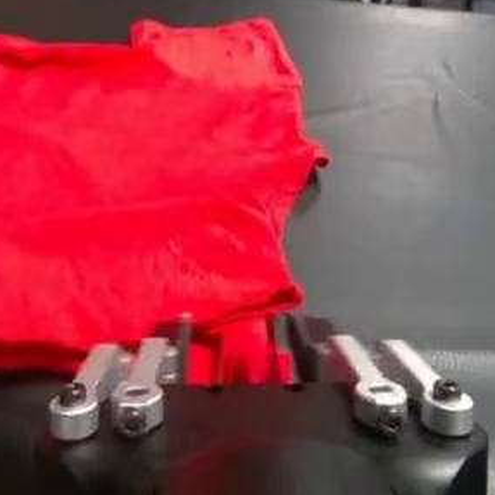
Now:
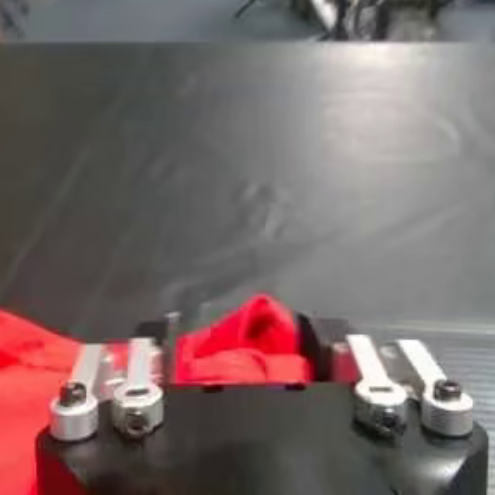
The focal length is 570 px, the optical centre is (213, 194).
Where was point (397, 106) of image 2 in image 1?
[384, 46]
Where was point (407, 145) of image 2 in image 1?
[384, 69]
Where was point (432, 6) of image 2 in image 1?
out of view
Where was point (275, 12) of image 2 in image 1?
out of view
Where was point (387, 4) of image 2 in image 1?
out of view
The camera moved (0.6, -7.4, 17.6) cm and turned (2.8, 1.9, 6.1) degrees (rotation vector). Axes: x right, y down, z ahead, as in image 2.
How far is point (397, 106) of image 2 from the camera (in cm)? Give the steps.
In image 1: (384, 46)
Lens distortion: small
Without the rotation = (384, 46) rotated by (-2.8, -1.9, -6.1) degrees = (347, 61)
Parallax in x = 347 - 397 = -50 px
Pixels from centre = 347 - 213 = 134 px
Depth = (focal length × move right - pixels from centre × move ahead) / parallax = (570 × 0.6 - 134 × 17.6) / (-50) = (342 - 2358.4) / (-50) = -2016.4 / (-50) = 40.3 cm
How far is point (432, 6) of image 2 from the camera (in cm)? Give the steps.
In image 1: out of view, so can't triangulate
Estimated depth ≈ 306.7 cm
